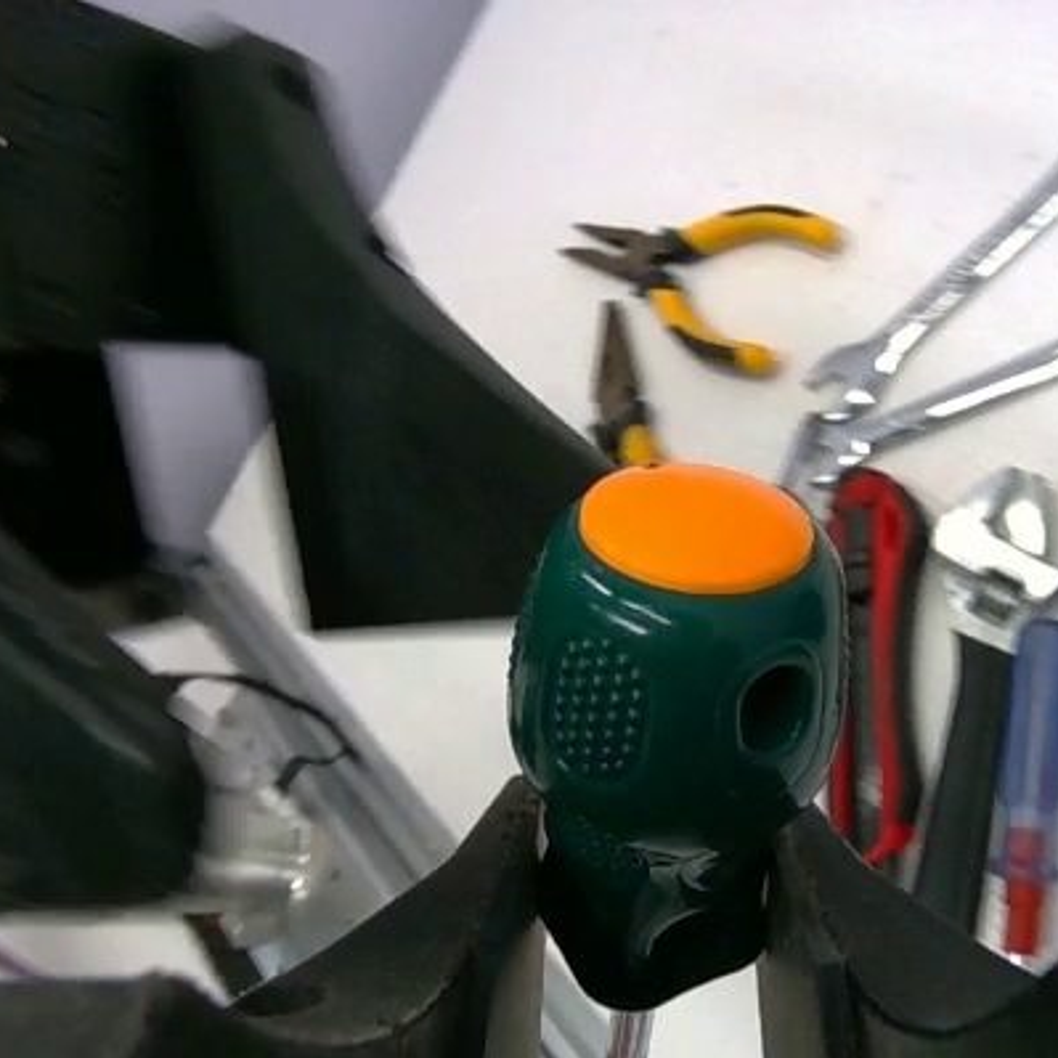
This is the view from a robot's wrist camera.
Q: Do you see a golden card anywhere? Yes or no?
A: No.
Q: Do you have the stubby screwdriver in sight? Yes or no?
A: Yes.
